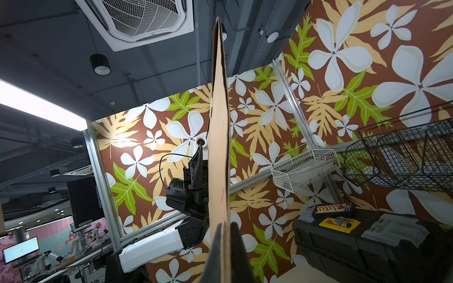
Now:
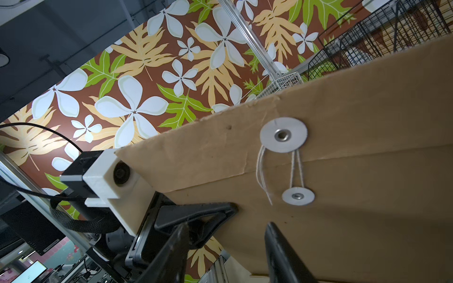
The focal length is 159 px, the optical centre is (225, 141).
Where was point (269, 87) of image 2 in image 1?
[305, 153]
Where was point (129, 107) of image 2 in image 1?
[189, 134]
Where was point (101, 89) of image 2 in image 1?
[175, 115]
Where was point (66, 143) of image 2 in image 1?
[136, 145]
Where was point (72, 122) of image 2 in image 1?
[147, 131]
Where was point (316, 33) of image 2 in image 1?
[357, 126]
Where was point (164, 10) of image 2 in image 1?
[237, 75]
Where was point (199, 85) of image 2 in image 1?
[246, 134]
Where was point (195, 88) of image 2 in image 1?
[242, 135]
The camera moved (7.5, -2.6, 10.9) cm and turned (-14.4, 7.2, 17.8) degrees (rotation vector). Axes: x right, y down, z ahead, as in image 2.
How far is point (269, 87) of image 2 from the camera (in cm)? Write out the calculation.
In image 1: (305, 153)
Lens distortion: small
With the camera's turn undone = (305, 153) rotated by (14.4, -7.2, -17.8) degrees = (277, 92)
Disparity in x = 277 - 269 = 8 px, too small to triangulate
Depth by eye: about 76.0 cm
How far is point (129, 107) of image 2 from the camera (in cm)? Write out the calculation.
In image 1: (189, 134)
Lens distortion: small
With the camera's turn undone = (189, 134) rotated by (14.4, -7.2, -17.8) degrees = (159, 108)
Disparity in x = 159 - 129 = 30 px
Pixels from centre = 159 - 225 = -66 px
Depth = (focal length * move right - pixels from centre * move ahead) / disparity = (159 * 7.5 - (-66) * 10.9) / 30 = (1192.5 - (-719.4)) / 30 = 1911.9 / 30 = 63.7 cm
